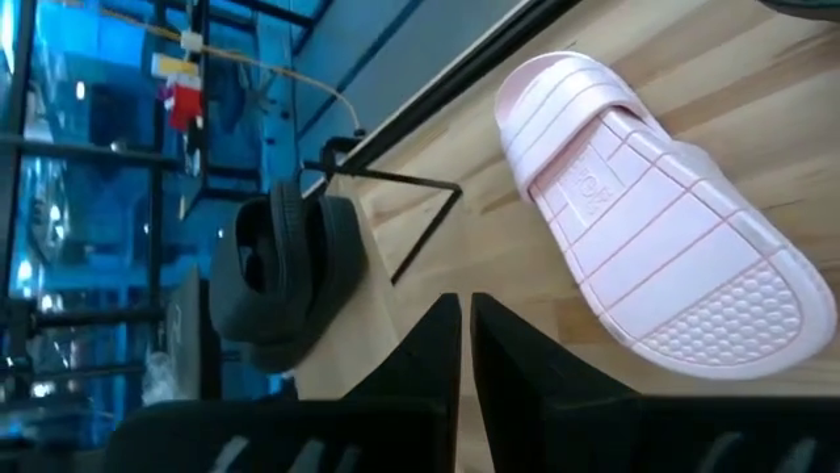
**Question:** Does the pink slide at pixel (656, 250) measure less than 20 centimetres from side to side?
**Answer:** Yep.

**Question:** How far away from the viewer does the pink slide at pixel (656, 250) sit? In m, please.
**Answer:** 0.234 metres.

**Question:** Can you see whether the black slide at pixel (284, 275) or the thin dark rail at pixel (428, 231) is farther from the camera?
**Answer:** The thin dark rail.

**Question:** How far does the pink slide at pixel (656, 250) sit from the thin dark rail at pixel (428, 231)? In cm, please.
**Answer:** 30.6 centimetres.

